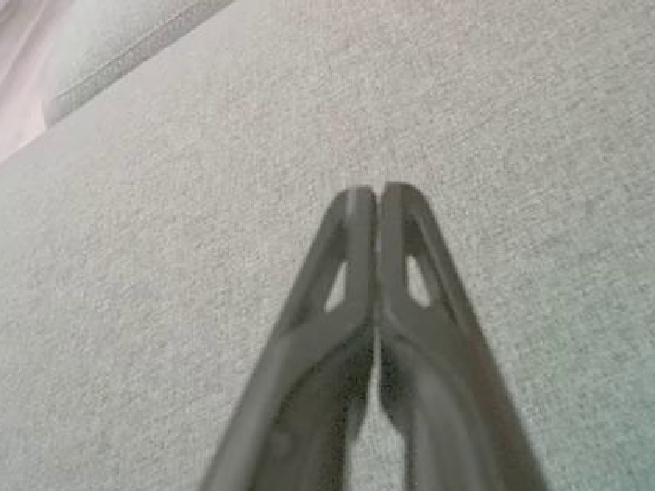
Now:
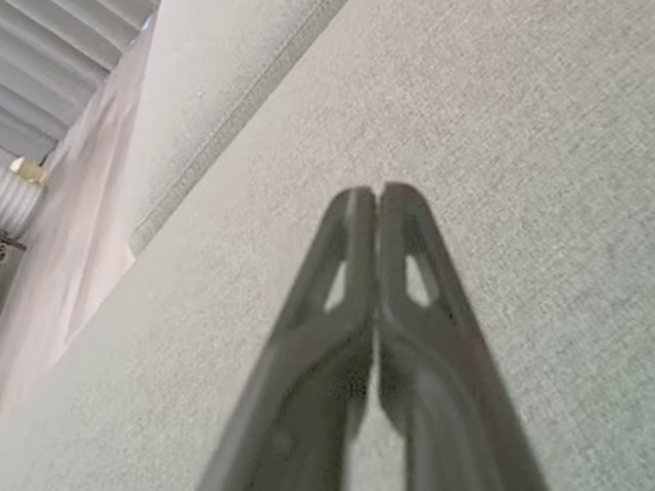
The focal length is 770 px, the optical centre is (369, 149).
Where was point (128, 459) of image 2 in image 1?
[18, 309]
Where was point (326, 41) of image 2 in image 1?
out of view
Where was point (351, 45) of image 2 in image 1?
out of view
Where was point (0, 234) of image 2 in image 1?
out of view
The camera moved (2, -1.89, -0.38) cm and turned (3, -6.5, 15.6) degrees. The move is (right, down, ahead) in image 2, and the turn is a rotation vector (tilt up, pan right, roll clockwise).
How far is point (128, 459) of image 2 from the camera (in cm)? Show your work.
Match in image 1: (18, 309)
Lens distortion: small
Without the rotation = (18, 309) rotated by (-3, 6.5, -15.6) degrees = (172, 419)
Disparity in x = 172 - 128 = 44 px
Pixels from centre = 172 - 369 = -197 px
Depth = (focal length * move right - pixels from centre * move ahead) / disparity = (770 * 2 - (-197) * (-0.38)) / 44 = (1540 - 74.86) / 44 = 1465.14 / 44 = 33.3 cm
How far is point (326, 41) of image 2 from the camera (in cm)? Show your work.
Match in image 1: out of view, so can't triangulate
Depth by eye ≈ 44.1 cm
